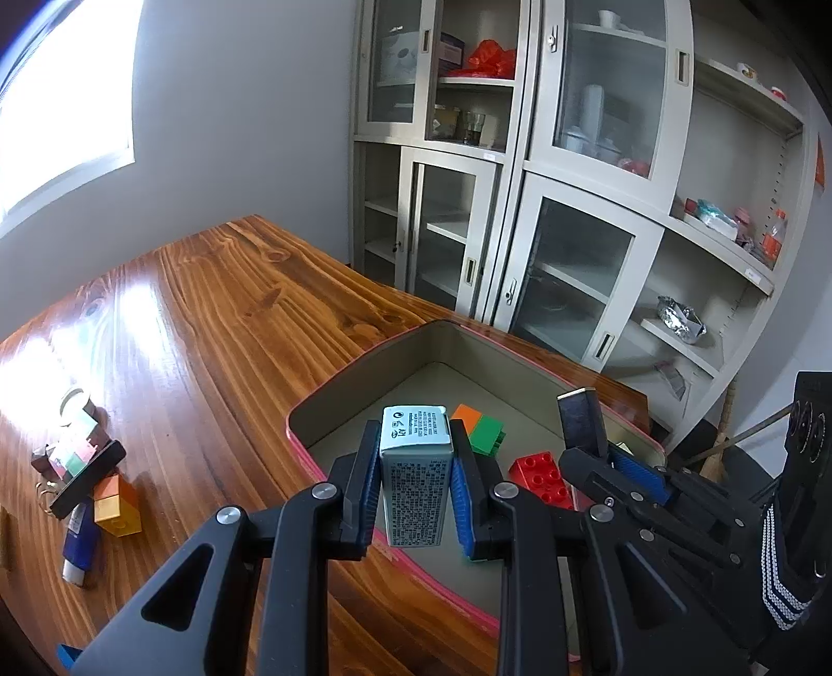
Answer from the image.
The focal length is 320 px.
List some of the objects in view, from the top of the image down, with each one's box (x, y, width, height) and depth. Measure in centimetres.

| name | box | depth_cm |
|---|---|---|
| white metal cabinet | [399, 147, 98, 169] | 124.2 |
| white metal cabinet | [494, 174, 169, 197] | 92.7 |
| black plastic bar | [557, 387, 51, 75] | 14.8 |
| orange toy brick | [451, 404, 31, 33] | 23.8 |
| green toy brick | [470, 414, 32, 42] | 22.4 |
| red toy brick | [509, 451, 65, 58] | 21.2 |

